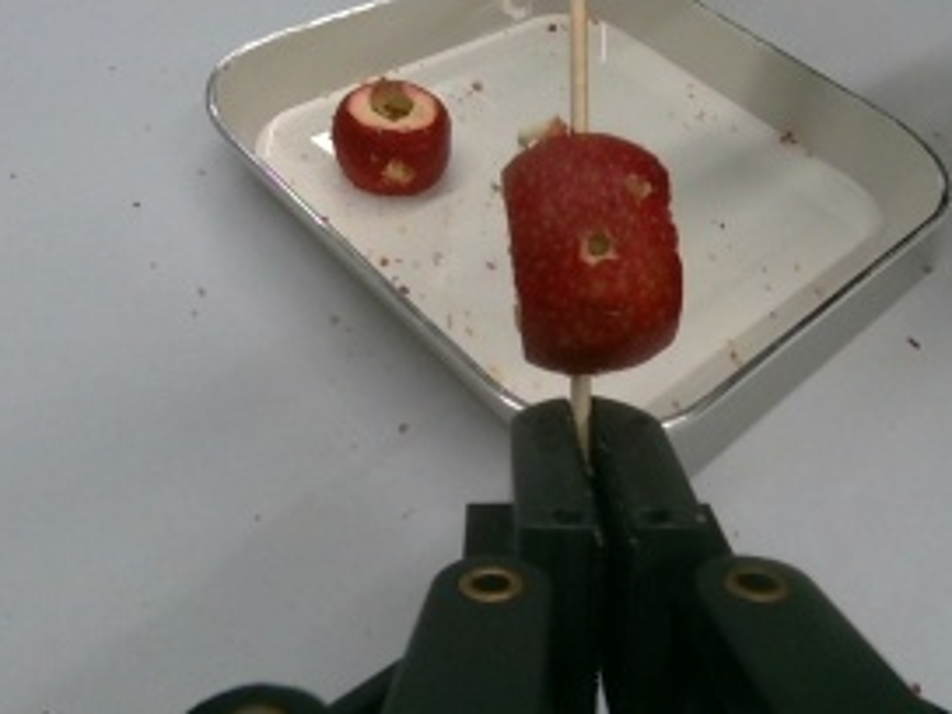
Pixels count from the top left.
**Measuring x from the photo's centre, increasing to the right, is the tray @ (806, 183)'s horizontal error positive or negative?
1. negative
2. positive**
2.

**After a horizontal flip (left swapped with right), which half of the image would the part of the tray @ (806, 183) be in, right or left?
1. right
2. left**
2.

